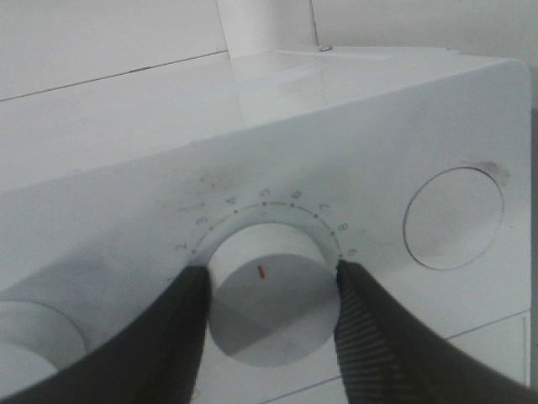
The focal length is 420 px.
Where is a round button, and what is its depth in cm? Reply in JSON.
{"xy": [454, 217], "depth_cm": 13.2}
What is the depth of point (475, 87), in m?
0.121
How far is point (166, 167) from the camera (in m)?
0.111
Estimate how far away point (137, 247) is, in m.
0.115
